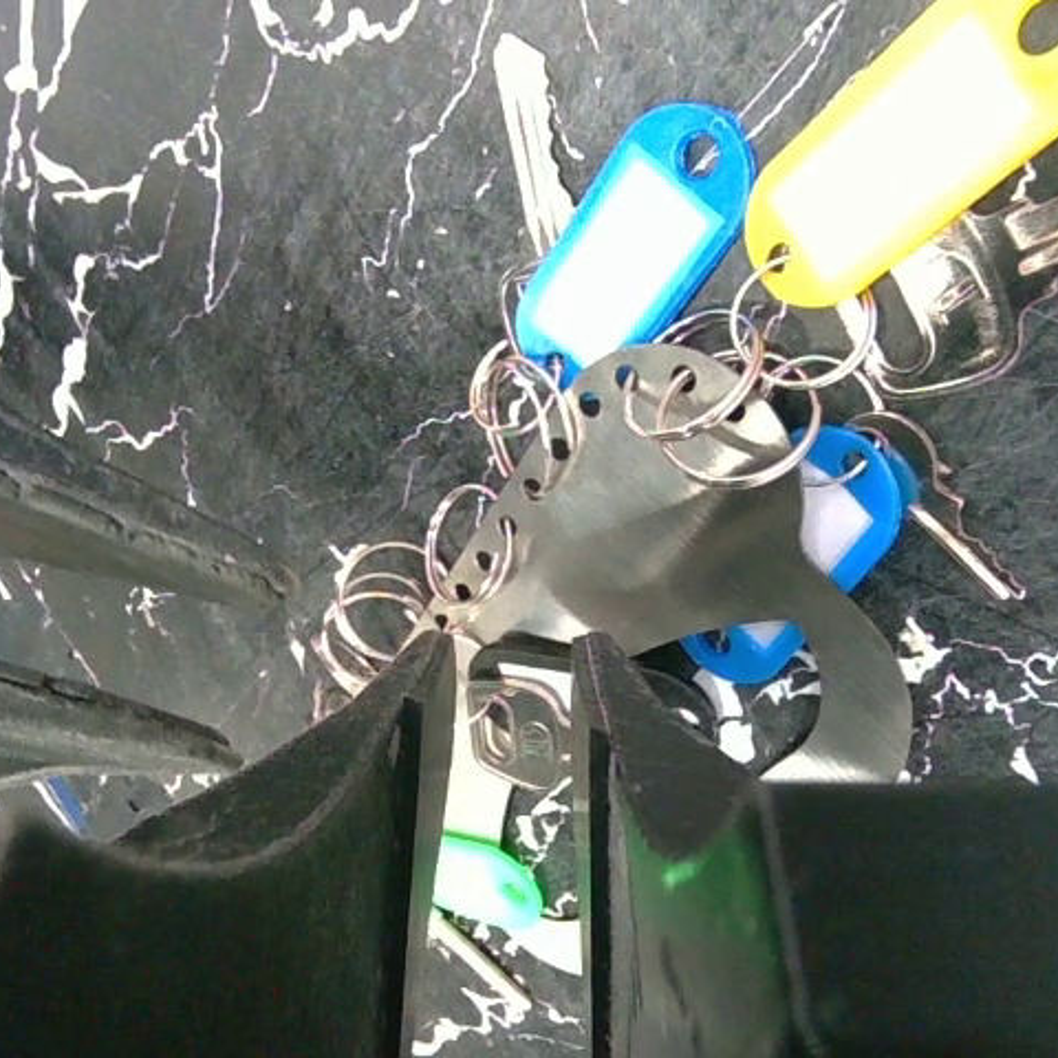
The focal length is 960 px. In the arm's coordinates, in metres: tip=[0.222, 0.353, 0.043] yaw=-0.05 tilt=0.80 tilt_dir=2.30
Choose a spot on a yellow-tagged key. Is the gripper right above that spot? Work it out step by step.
Yellow-tagged key: at (966, 98)
Where the gripper would land: (580, 608)
Error right in the image ≈ 0.053 m
Error up in the image ≈ 0.078 m
Image right, in the arm's axes = (cos(yaw), sin(yaw)) = (cos(-0.05), sin(-0.05)) = (0.999, -0.050)
Image up, in the arm's axes = (-sin(yaw), cos(yaw)) = (0.050, 0.999)
Move = error right × image right + error up × image up = 0.053 × (0.999, -0.050) + 0.078 × (0.050, 0.999) = (0.057, 0.075) m
Target = tip + move = (0.222, 0.353) + (0.057, 0.075) = (0.279, 0.428) m
Distance to move = √(0.057² + 0.075²) = 0.094 m
Lined up (within 0.02 m)? 0.094 ≥ 0.02, so no
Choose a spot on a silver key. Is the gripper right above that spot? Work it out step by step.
Silver key: at (902, 439)
Where the gripper would land: (580, 608)
Error right in the image ≈ 0.049 m
Error up in the image ≈ 0.036 m
Image right, in the arm's axes = (cos(yaw), sin(yaw)) = (cos(-0.05), sin(-0.05)) = (0.999, -0.050)
Image up, in the arm's axes = (-sin(yaw), cos(yaw)) = (0.050, 0.999)
Move = error right × image right + error up × image up = 0.049 × (0.999, -0.050) + 0.036 × (0.050, 0.999) = (0.051, 0.034) m
Target = tip + move = (0.222, 0.353) + (0.051, 0.034) = (0.273, 0.387) m
Distance to move = √(0.051² + 0.034²) = 0.061 m
Lined up (within 0.02 m)? 0.061 ≥ 0.02, so no
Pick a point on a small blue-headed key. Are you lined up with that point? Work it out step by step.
Small blue-headed key: at (649, 236)
Where the gripper would land: (580, 608)
Error right in the image ≈ 0.012 m
Error up in the image ≈ 0.062 m
Image right, in the arm's axes = (cos(yaw), sin(yaw)) = (cos(-0.05), sin(-0.05)) = (0.999, -0.050)
Image up, in the arm's axes = (-sin(yaw), cos(yaw)) = (0.050, 0.999)
Move = error right × image right + error up × image up = 0.012 × (0.999, -0.050) + 0.062 × (0.050, 0.999) = (0.015, 0.061) m
Target = tip + move = (0.222, 0.353) + (0.015, 0.061) = (0.237, 0.414) m
Distance to move = √(0.015² + 0.061²) = 0.063 m
Lined up (within 0.02 m)? 0.063 ≥ 0.02, so no
